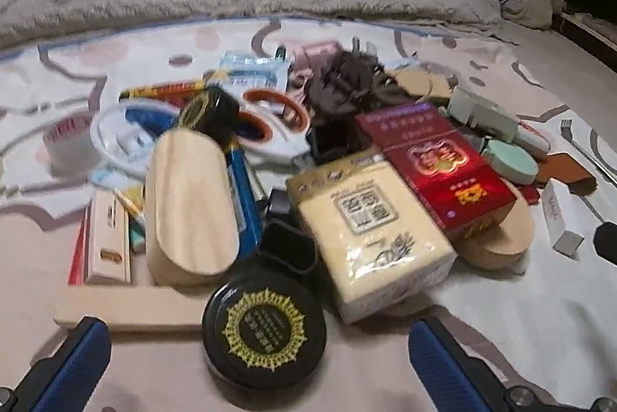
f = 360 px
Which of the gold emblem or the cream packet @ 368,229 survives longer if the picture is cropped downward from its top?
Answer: the gold emblem
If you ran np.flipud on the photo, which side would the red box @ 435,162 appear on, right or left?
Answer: right
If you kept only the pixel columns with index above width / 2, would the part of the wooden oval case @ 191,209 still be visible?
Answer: no
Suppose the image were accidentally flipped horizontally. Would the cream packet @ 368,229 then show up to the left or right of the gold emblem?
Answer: left
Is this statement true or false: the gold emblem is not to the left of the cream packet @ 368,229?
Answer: false
